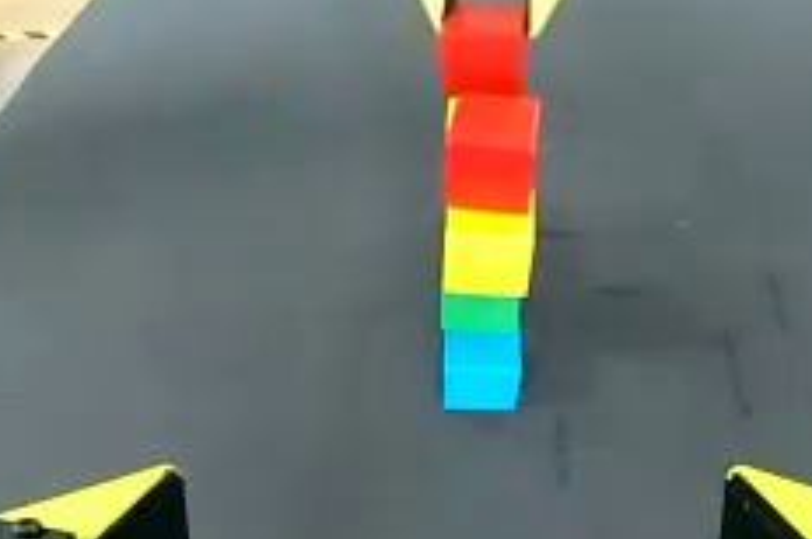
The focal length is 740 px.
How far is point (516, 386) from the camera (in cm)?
29.1
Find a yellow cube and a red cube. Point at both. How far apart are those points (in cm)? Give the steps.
Yellow cube: pixel (484, 243), depth ≈ 25.8 cm
Red cube: pixel (495, 138), depth ≈ 24.2 cm
Offset across the image ≈ 3.5 cm
Depth offset = 25.8 - 24.2 = 1.6 cm
Distance = √(offset across the image² + depth offset²) = √(3.5² + 1.6²) = 3.8 cm
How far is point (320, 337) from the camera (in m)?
0.327
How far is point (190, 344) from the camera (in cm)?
32.1
